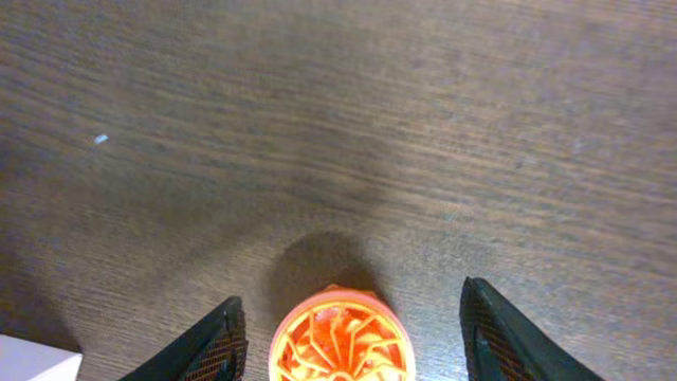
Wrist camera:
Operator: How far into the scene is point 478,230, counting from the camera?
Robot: 5.7 in from the camera.
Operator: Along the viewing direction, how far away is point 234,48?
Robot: About 6.1 in.
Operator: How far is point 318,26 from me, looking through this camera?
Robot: 6.0 in.
